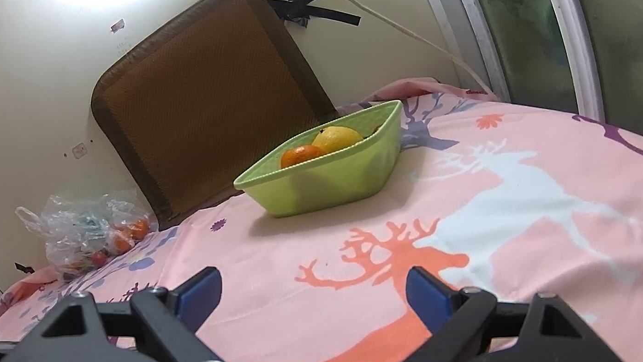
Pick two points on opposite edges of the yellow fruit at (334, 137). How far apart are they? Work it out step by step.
Actual size ≈ 4.5 cm
Endpoints: (314, 145), (355, 130)
Size in pixels = √((355 - 314)² + (145 - 130)²) = 44 px
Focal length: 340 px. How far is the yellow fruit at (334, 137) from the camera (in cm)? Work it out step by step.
Depth = focal length × actual size / size in pixels = 340 × 4.5 / 44 = 34.8 cm
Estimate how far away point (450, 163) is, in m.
0.297
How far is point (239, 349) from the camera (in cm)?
19.7
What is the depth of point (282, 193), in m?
0.336
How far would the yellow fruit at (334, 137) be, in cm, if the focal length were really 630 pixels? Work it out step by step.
Depth = focal length × actual size / size in pixels = 630 × 4.5 / 44 = 64.4 cm
